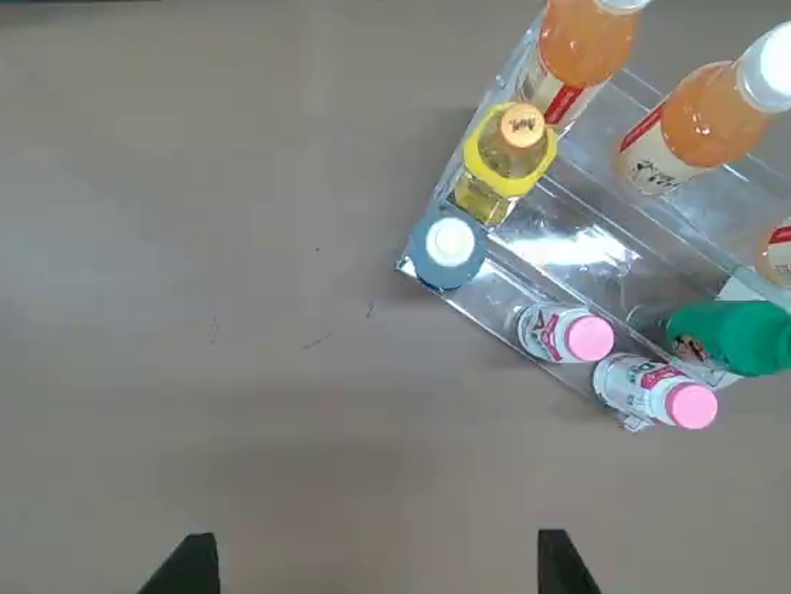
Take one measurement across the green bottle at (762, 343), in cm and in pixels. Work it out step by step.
Real span ≈ 6.0 cm
Endpoints: (762, 375), (764, 301)
Span in the image = sqrt((764 - 762)^2 + (375 - 301)^2) = 74 px
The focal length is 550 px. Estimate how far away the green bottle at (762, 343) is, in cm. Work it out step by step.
Depth = focal length * real span / span in the image = 550 * 6.0 / 74 = 44.6 cm
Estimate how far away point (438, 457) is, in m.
0.683
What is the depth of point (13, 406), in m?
0.693
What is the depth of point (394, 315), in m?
0.673
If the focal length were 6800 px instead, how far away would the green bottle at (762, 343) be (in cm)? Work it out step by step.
Depth = focal length * real span / span in the image = 6800 * 6.0 / 74 = 551.4 cm
